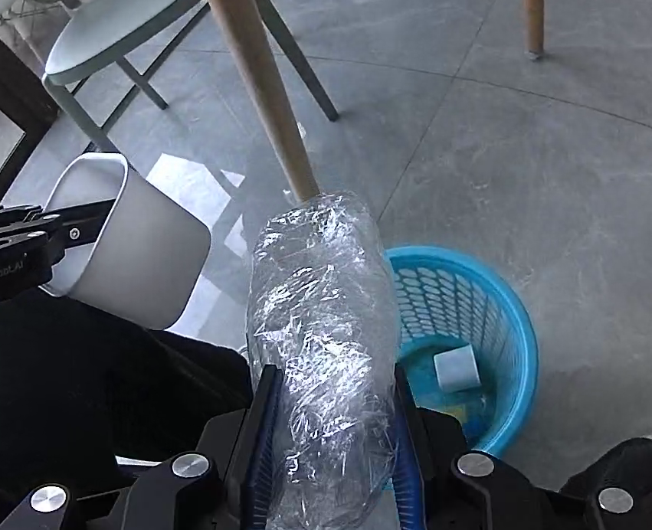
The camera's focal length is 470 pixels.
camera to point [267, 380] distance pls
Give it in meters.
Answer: 0.118m
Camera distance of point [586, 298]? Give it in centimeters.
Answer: 66.7cm
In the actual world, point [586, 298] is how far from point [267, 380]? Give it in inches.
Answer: 27.4in
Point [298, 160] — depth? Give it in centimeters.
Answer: 67.6cm
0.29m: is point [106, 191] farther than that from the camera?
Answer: no
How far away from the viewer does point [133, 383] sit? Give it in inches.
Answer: 16.3in
